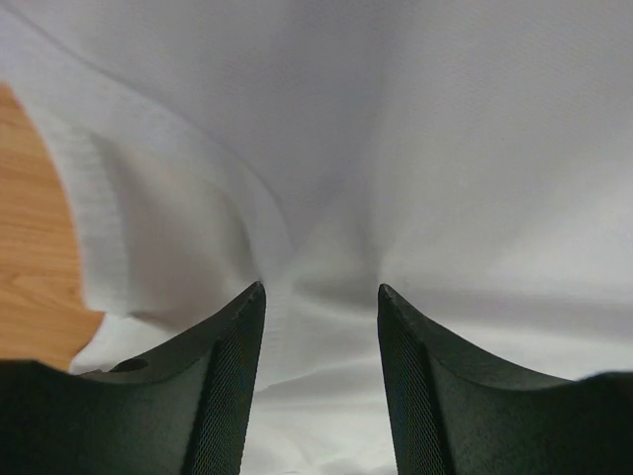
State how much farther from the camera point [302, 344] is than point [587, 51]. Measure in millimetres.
Around 83 mm.

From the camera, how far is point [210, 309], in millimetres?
Around 170 mm.

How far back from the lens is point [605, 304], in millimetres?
Around 175 mm.

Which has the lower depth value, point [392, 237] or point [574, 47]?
Point [574, 47].

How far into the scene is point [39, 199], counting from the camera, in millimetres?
Around 130 mm.

